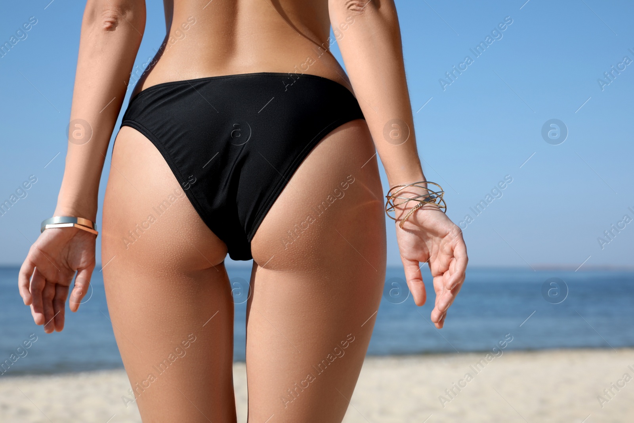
Estimate depth: the black bikini bottom. [cm] Reply in plain English.
It's 89.0cm away.
What's the z-distance of the spot at (260, 324) from the camera, in cm? Reply in plain English.
About 88.6cm from the camera.
From the camera, how far is the spot at (276, 205), in cm? Reply in plain English.
85.9cm, roughly.
Looking at this photo, what's the depth of the spot at (186, 299), in cm? Reply in plain English.
The spot at (186, 299) sits about 88.4cm away.
i need the depth for the spot at (142, 167)
[cm] Reply in plain English.
Approximately 88.5cm.
